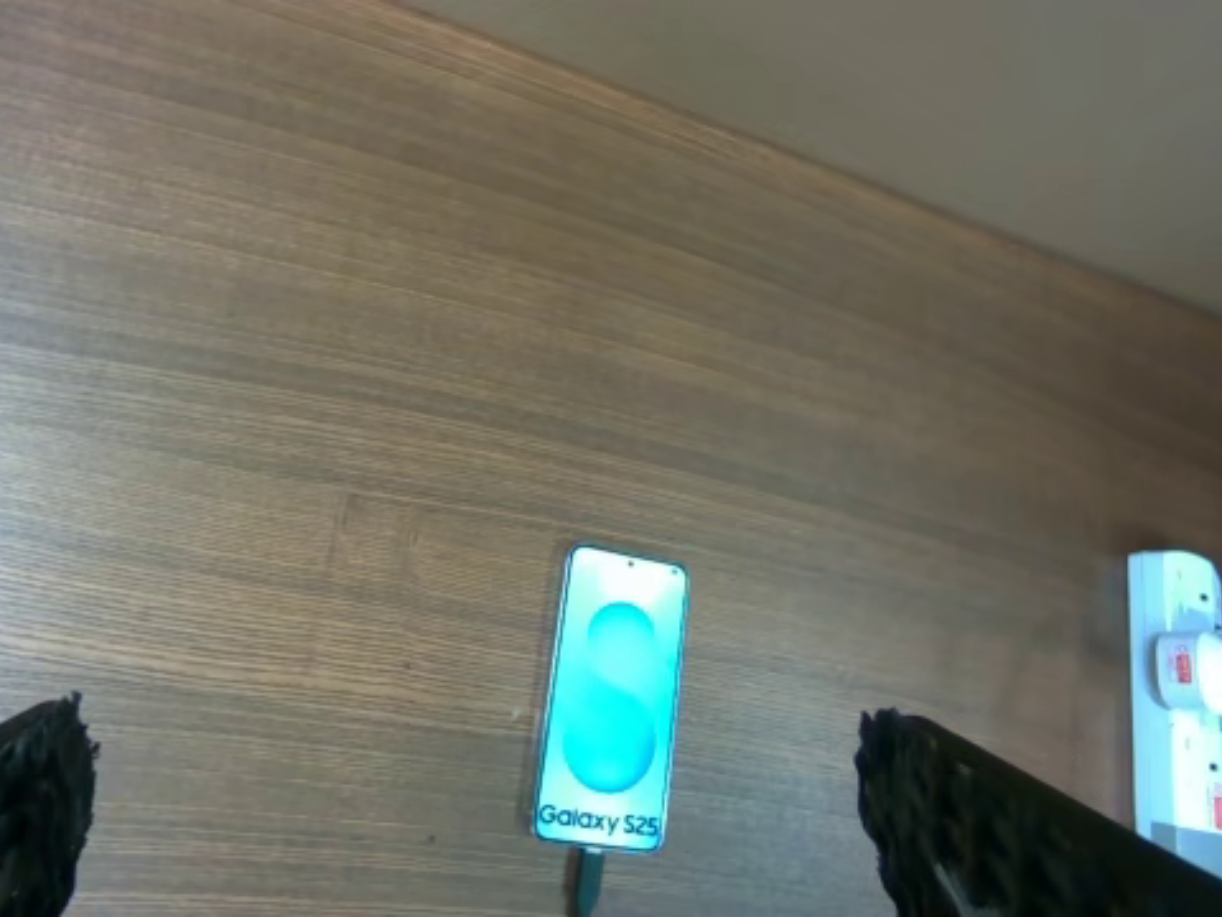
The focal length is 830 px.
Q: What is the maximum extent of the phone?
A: 0.146 m.
